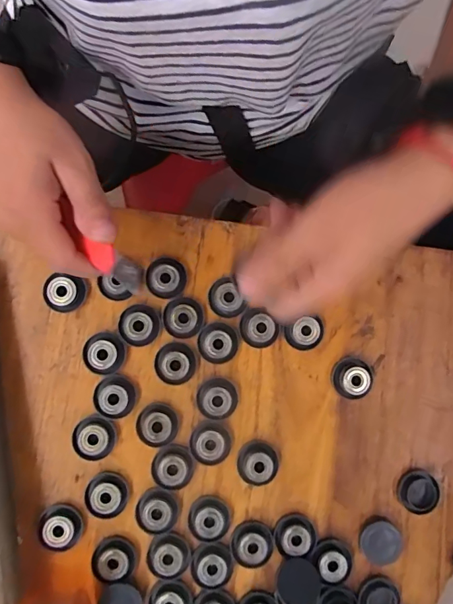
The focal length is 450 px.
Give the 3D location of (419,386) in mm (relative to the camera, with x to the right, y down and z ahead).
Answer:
(159, 68, 386)

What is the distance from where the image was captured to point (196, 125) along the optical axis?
0.423 m

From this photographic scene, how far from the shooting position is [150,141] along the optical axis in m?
0.451

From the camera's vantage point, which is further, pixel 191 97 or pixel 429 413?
pixel 429 413

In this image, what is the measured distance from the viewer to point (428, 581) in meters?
0.385

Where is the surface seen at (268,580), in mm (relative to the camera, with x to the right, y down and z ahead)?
(32, 213, 368)

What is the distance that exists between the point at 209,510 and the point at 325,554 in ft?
0.320

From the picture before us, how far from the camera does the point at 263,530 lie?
37.0 centimetres

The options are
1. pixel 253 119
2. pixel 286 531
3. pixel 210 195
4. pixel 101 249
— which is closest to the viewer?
pixel 101 249

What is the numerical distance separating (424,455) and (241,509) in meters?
0.156

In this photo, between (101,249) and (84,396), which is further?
(84,396)

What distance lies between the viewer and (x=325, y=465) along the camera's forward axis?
1.232 ft

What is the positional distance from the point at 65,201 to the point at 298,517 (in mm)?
296

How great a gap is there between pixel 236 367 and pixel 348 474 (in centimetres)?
12.7

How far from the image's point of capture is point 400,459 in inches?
15.15

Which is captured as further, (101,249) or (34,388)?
(34,388)

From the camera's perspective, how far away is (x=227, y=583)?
0.369 m

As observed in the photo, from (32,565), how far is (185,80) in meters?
0.374

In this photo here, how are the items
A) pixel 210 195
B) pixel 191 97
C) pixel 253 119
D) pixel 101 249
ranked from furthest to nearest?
pixel 210 195 → pixel 253 119 → pixel 191 97 → pixel 101 249

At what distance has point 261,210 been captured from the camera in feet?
2.497

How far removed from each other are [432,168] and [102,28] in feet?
0.638

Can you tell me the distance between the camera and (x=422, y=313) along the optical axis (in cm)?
38.6

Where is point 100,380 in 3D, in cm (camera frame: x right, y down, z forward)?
(-10.0, 6.1, 36.0)
